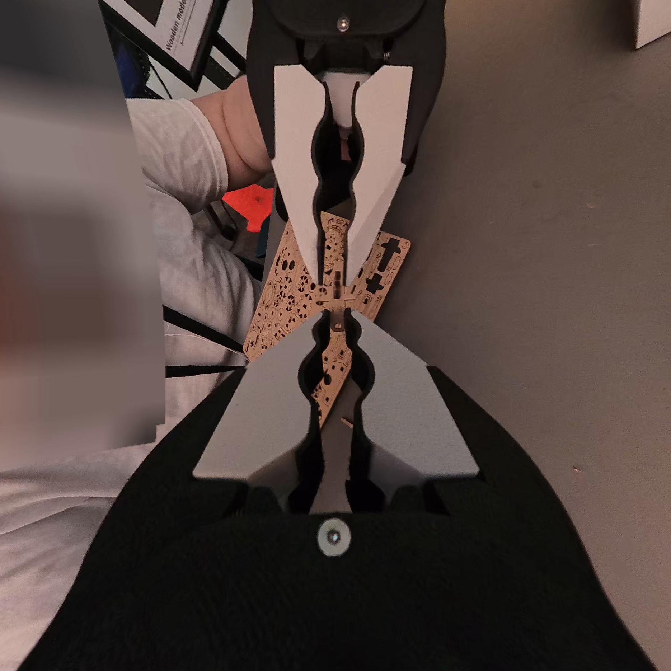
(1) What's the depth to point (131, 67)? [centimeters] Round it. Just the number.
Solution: 121
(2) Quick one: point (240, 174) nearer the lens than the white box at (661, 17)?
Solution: No
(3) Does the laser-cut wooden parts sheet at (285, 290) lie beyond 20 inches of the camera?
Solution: No
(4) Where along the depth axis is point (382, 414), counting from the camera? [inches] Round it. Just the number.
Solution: 3
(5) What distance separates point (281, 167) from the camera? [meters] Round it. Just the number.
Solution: 0.14
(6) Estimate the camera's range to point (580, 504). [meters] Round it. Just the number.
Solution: 0.13
